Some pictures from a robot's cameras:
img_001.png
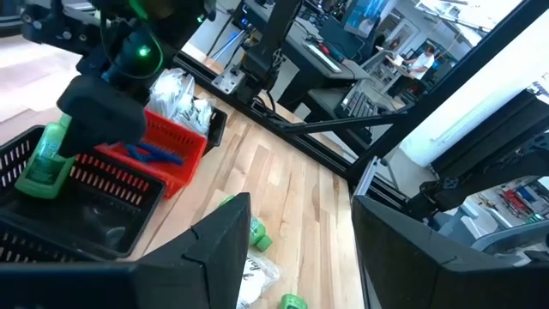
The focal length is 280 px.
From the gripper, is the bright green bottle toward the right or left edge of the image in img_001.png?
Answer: left
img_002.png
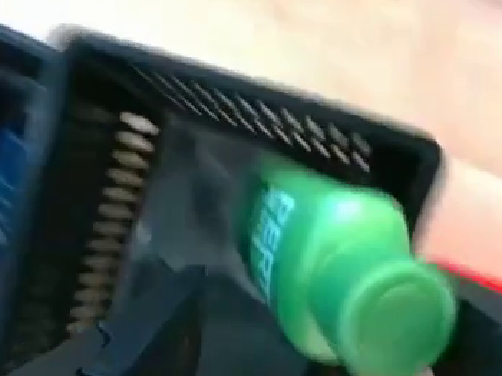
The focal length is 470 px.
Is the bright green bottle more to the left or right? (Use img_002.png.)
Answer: right
